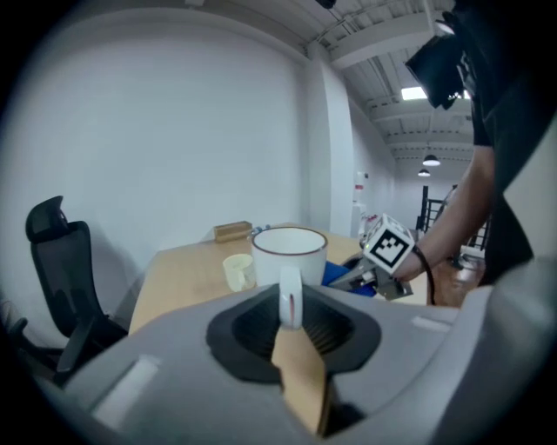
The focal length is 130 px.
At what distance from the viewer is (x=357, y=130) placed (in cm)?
192.4

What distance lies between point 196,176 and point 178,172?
0.105m

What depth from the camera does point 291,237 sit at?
0.461ft

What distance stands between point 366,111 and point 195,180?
340.9 centimetres

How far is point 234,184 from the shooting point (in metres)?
0.832

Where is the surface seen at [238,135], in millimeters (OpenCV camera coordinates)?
(-298, -591, 776)

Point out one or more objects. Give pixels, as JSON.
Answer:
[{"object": "mug", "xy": [290, 252]}]

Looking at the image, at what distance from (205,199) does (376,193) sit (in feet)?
11.364

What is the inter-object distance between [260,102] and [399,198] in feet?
18.196

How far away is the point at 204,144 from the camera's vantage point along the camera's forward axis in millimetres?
665

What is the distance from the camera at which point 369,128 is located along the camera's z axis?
2.246 metres

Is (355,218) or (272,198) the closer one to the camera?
(272,198)

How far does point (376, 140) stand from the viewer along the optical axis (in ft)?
8.319

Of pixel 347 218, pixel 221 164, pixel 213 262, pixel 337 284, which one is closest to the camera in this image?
pixel 337 284

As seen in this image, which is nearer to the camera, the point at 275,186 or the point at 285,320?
the point at 285,320

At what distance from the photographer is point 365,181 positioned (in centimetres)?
228.7

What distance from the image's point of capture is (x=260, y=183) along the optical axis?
0.946 m

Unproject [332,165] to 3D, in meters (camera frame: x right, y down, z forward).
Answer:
(0.454, -0.497, 1.069)
